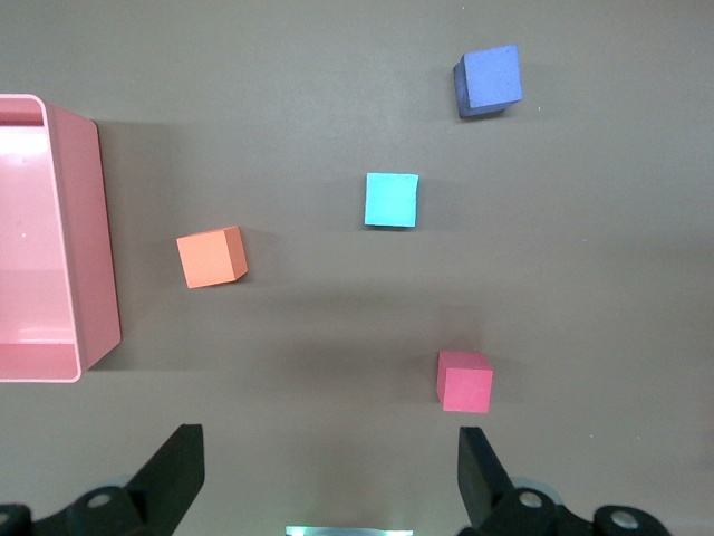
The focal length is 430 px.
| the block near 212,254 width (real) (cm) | 7.6 |
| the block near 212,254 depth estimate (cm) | 51.0 |
